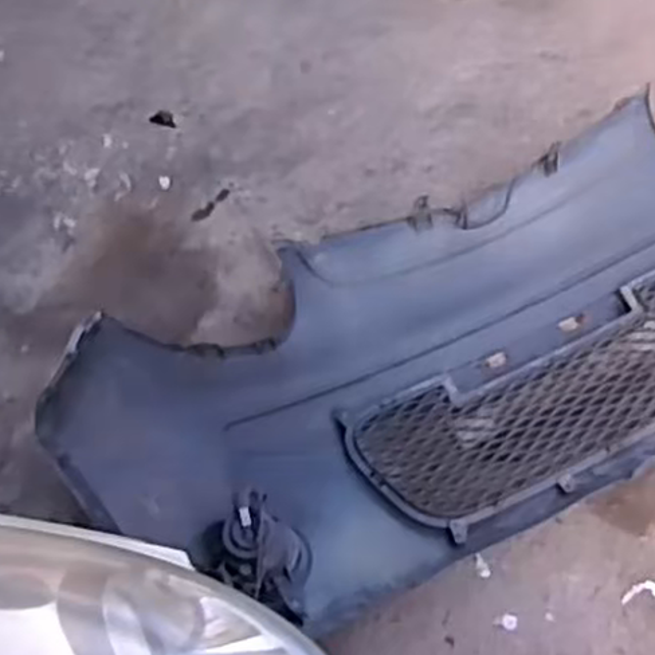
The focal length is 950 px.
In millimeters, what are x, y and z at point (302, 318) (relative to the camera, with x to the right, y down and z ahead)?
(-42, -15, 1715)

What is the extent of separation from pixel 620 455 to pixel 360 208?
83.1cm

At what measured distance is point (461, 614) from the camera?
154.6 cm

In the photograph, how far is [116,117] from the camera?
2.417 metres

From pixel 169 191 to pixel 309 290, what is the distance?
0.655 metres

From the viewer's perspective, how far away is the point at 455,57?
2355 mm

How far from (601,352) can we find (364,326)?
457 mm

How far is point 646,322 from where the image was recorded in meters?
1.792

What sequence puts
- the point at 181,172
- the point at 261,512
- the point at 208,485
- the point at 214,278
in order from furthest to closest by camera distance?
the point at 181,172, the point at 214,278, the point at 208,485, the point at 261,512

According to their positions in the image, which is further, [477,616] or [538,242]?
[538,242]

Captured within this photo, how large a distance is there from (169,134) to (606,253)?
110.5 cm

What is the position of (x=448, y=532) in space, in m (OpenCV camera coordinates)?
(0.206, 0.347, 1.592)

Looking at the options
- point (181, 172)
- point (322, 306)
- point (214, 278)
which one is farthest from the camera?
point (181, 172)

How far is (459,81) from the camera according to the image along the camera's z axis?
7.587 feet

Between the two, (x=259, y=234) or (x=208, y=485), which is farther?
(x=259, y=234)

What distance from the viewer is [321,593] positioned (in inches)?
59.07

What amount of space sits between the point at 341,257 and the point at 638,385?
60.1cm

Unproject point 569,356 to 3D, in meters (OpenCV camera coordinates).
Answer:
(0.463, 0.055, 1.778)

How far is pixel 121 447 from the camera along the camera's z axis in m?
1.431

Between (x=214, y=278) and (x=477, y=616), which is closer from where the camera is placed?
(x=477, y=616)

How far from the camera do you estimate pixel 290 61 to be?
2.466m

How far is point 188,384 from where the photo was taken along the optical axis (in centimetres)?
157.6

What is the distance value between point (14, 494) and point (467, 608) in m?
0.882
